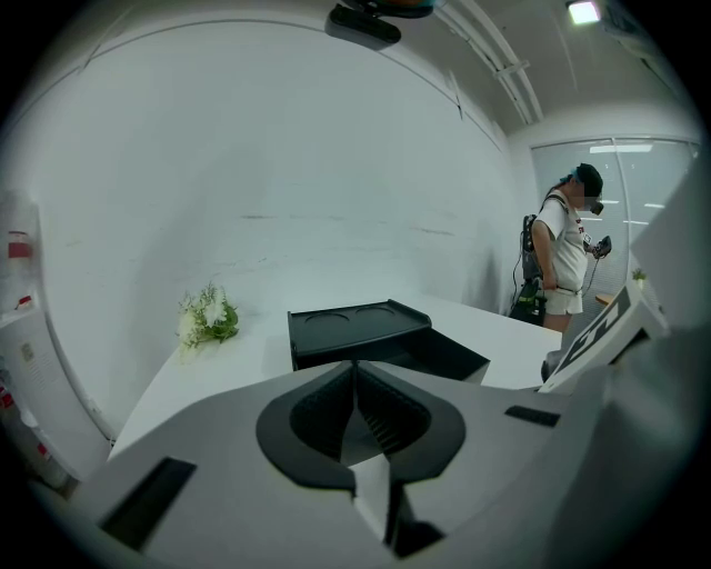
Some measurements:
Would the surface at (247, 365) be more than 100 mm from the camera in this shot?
Yes.

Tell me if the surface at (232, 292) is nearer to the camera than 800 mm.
Yes.

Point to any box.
(357, 328)

